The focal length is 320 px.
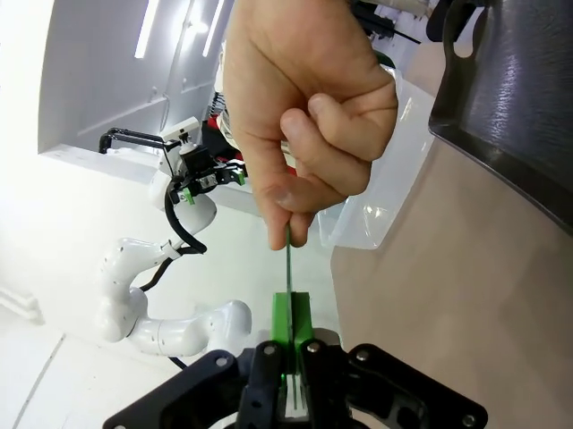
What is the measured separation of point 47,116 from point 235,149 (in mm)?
1329

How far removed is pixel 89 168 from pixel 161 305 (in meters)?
1.121

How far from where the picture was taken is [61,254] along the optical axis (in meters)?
2.062

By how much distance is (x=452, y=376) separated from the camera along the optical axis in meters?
0.286

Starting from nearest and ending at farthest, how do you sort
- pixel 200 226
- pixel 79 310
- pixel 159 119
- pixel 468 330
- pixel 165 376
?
1. pixel 468 330
2. pixel 200 226
3. pixel 79 310
4. pixel 165 376
5. pixel 159 119

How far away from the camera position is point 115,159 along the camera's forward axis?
1901 millimetres

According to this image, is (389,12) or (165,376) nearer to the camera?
(165,376)

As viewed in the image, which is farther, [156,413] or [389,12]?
[389,12]

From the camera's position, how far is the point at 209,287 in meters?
2.125

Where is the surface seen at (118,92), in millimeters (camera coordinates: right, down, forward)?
(-1554, -1195, 2533)

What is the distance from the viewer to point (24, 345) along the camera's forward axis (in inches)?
87.59

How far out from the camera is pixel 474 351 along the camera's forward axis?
0.883ft

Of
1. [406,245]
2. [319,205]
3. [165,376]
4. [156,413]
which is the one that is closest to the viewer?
[156,413]

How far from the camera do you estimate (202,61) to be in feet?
15.854

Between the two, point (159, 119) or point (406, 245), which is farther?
point (159, 119)

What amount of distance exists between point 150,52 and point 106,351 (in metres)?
3.096

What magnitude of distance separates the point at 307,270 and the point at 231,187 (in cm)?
72.9

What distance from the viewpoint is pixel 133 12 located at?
85.48 inches

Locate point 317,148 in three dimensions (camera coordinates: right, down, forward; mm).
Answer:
(16, -38, 164)

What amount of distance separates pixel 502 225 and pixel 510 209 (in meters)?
0.019

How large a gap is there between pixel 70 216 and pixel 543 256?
2.407m

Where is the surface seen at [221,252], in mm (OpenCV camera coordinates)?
(-410, 193, 1990)

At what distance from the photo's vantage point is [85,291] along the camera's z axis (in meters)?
2.243
